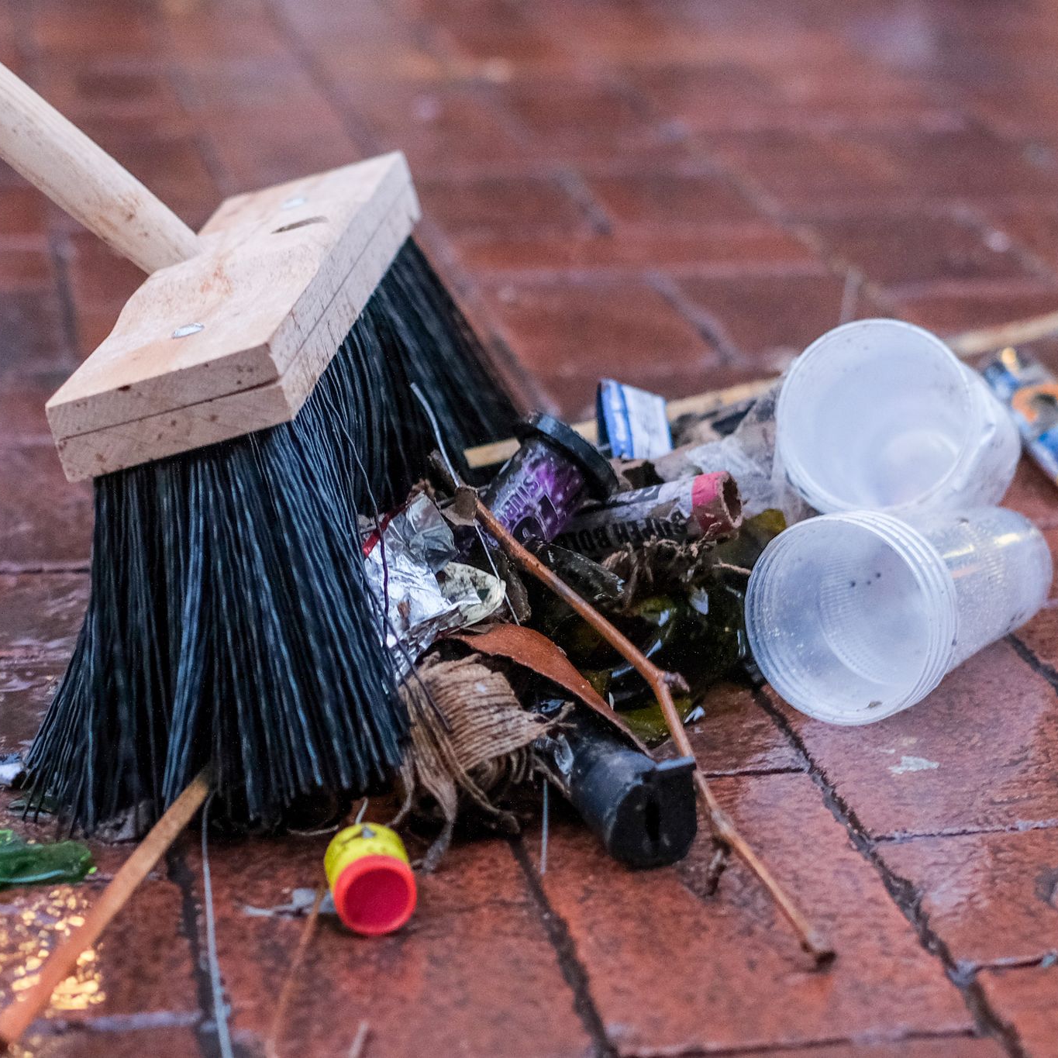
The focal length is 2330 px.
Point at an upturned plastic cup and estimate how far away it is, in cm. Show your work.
Pixel: (889, 603)
Opposite edges: (753, 647), (1048, 553)
Size in pixels = √((1048 − 753)² + (647 − 553)²) = 310 px
Actual size ≈ 11.1 cm
Distance = focal length × actual size ÷ size in pixels = 2330 × 11.1 ÷ 310 = 83.4 cm
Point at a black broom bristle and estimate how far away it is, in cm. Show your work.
Pixel: (263, 586)
Opposite edges: (97, 824), (449, 300)
Size in pixels = √((449 − 97)² + (824 − 300)²) = 631 px
Actual size ≈ 20.1 cm
Distance = focal length × actual size ÷ size in pixels = 2330 × 20.1 ÷ 631 = 74.2 cm
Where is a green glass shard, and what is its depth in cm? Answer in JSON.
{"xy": [16, 860], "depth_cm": 72.9}
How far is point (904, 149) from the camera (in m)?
1.422
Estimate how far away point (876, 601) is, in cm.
84.4
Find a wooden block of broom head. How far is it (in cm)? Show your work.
Pixel: (237, 321)
Opposite edges: (62, 466), (408, 172)
Size in pixels = √((408 − 62)² + (466 − 172)²) = 454 px
Actual size ≈ 14.6 cm
Distance = focal length × actual size ÷ size in pixels = 2330 × 14.6 ÷ 454 = 74.9 cm
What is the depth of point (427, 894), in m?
0.728
